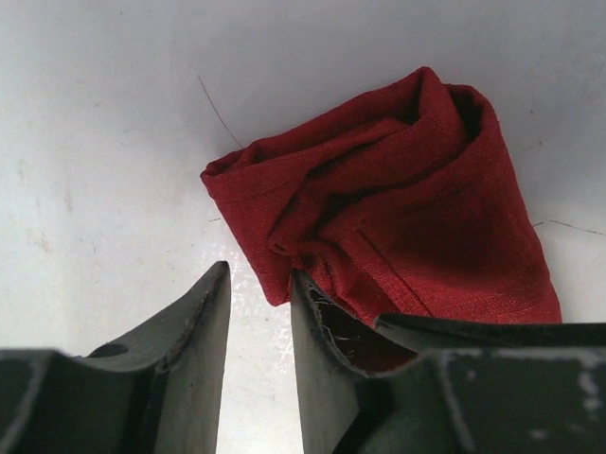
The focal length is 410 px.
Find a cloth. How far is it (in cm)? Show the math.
Location: (369, 199)
Edges: (264, 292), (516, 184)
Apparent size = sqrt((516 - 264)^2 + (292 - 184)^2) = 274 px
True size: about 9.4 cm
Depth = focal length * true size / apparent size = 410 * 9.4 / 274 = 14.1 cm
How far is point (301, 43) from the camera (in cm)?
12.1
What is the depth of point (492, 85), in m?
0.126
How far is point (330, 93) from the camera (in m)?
0.131
